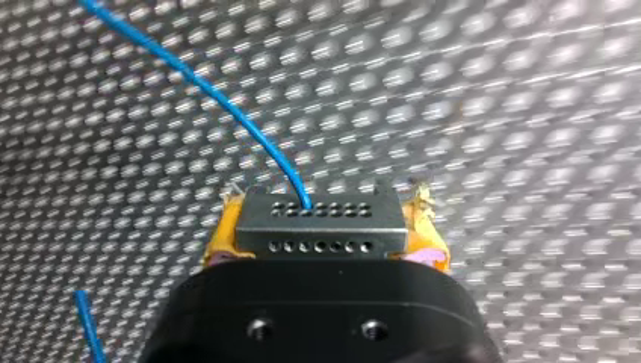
Question: Say which is more distant from the camera: the point at (584, 300) or the point at (64, 263).
Answer: point at (64, 263)

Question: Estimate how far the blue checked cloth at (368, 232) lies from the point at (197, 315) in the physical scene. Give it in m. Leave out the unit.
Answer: No blue checked cloth visible.

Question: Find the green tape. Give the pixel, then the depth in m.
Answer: No green tape in this image.

Question: From the point at (554, 29), how far is the point at (637, 283)? Give it in m. Leave out the unit.
Answer: 0.143

Question: Where in the image can you see the grey connector?
Answer: (318, 223)

